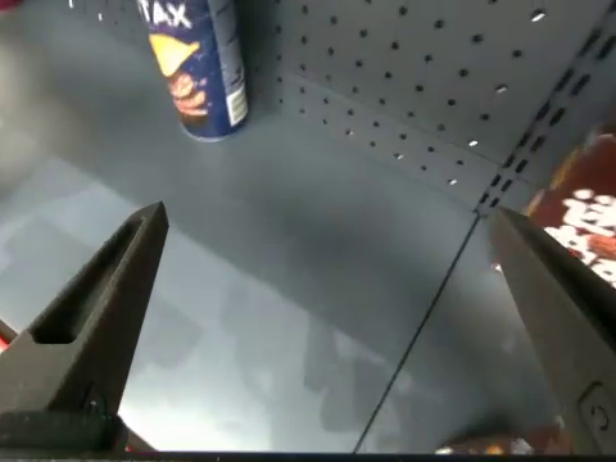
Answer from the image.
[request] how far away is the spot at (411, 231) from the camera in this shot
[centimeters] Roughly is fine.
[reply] About 36 cm from the camera.
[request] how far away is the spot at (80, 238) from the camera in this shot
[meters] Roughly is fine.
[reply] The depth is 0.35 m.
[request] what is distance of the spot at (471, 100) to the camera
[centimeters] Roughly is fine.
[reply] About 29 cm.
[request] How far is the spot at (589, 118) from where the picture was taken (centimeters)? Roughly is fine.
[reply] Somewhere near 25 cm.
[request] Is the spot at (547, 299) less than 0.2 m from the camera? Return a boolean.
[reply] true
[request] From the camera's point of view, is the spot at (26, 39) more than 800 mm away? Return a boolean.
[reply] false
